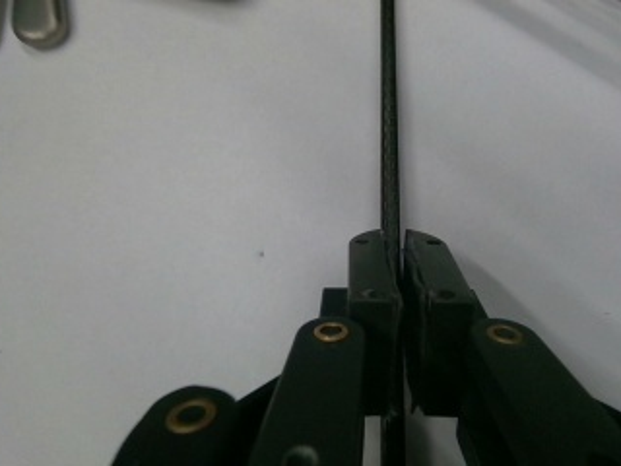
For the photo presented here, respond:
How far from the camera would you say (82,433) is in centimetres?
11.2

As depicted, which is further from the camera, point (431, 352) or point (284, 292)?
point (284, 292)

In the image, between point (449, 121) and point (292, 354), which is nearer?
point (292, 354)

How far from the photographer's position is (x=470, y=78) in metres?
0.131

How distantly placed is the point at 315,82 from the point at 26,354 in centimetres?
11.4

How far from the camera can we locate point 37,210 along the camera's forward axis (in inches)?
5.42

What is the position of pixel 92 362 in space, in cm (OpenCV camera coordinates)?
(-5.8, 3.5, 11.8)

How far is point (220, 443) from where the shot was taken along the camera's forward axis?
0.052 meters

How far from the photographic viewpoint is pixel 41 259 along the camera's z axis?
132 millimetres

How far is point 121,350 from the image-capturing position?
0.118m

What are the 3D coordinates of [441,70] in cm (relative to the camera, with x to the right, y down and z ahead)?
(4.3, -5.3, 13.4)

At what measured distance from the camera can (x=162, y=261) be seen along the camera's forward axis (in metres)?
0.124

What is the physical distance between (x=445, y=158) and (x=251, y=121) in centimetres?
6.2

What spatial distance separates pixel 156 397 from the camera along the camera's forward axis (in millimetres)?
112

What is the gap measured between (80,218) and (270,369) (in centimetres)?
7.5

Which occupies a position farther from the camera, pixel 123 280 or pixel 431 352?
pixel 123 280

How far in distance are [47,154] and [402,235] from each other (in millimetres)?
117

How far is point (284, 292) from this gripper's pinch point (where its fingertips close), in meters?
0.028

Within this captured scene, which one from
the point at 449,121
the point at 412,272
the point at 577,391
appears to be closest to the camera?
the point at 577,391

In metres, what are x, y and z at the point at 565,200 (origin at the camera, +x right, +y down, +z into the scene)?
(0.075, -0.009, 0.117)

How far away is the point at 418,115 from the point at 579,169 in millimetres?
52

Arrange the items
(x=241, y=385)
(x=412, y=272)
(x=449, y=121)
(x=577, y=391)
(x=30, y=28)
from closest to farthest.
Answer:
(x=577, y=391) < (x=412, y=272) < (x=241, y=385) < (x=449, y=121) < (x=30, y=28)

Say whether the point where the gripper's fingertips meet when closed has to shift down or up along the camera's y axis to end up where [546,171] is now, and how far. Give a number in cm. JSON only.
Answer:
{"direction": "up", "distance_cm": 2.5}

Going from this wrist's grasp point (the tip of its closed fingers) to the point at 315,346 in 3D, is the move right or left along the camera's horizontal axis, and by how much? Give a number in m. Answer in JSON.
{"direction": "left", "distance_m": 0.019}

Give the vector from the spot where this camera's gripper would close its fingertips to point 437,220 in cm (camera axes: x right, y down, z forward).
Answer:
(1.8, -1.0, 1.1)

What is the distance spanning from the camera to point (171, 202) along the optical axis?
130 millimetres

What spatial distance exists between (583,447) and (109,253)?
0.405 feet
